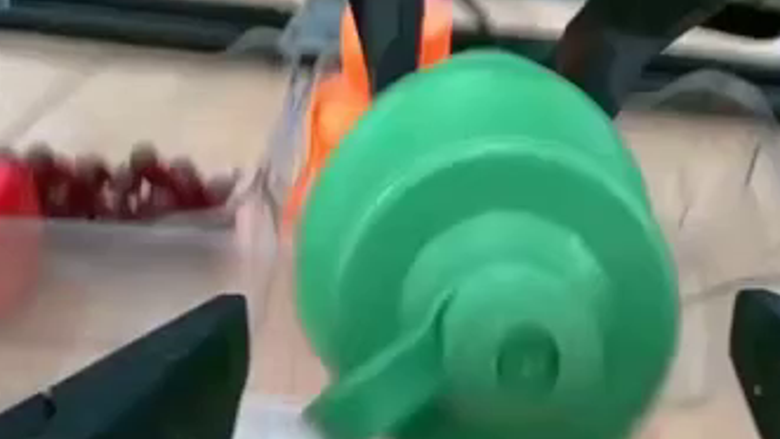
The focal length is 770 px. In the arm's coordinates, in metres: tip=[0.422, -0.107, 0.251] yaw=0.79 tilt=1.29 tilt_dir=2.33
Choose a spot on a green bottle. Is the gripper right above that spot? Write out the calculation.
Green bottle: at (486, 274)
Going straight down, the gripper lands at: (491, 317)
Error right in the picture ≈ -0.001 m
Error up in the picture ≈ 0.006 m
Picture right, in the arm's axes = (cos(yaw), sin(yaw)) = (cos(0.79), sin(0.79)) = (0.704, 0.710)
Picture up, in the arm's axes = (-sin(yaw), cos(yaw)) = (-0.710, 0.704)
Move = error right × picture right + error up × picture up = -0.001 × (0.704, 0.710) + 0.006 × (-0.710, 0.704) = (-0.005, 0.004) m
New position = tip + move = (0.422, -0.107) + (-0.005, 0.004) = (0.417, -0.103) m
Length of the move = √((-0.005)² + 0.004²) = 0.006 m
Lined up (within 0.02 m)? 0.006 < 0.02, so yes
